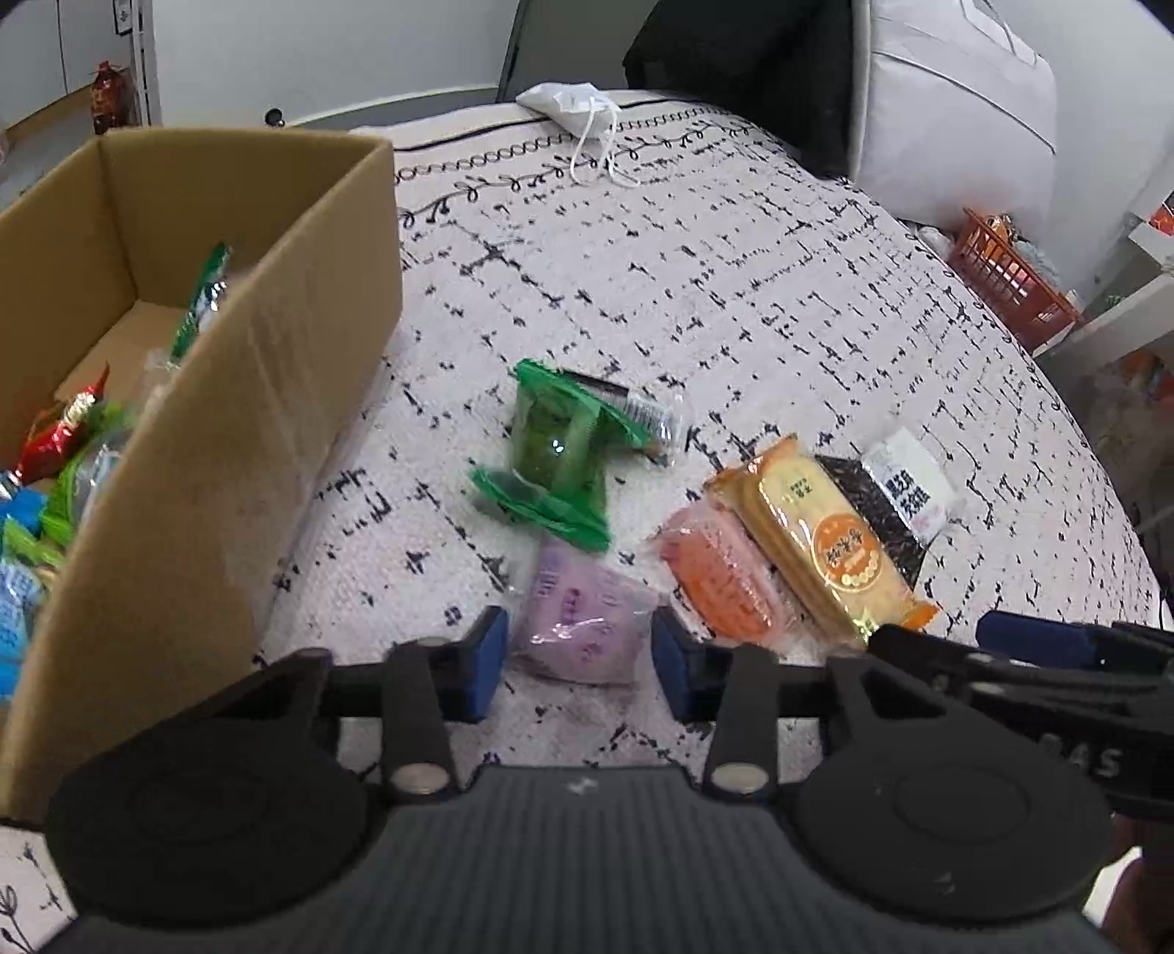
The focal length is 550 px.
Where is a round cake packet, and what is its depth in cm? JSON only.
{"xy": [579, 624], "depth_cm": 14.4}
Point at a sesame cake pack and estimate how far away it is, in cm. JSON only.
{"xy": [899, 492], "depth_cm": 20.3}
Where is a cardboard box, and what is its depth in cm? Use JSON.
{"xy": [219, 410], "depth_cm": 9.4}
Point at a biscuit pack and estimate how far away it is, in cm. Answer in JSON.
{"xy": [821, 535], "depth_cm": 18.7}
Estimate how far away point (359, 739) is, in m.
0.141
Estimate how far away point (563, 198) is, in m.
0.294
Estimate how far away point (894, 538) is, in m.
0.195
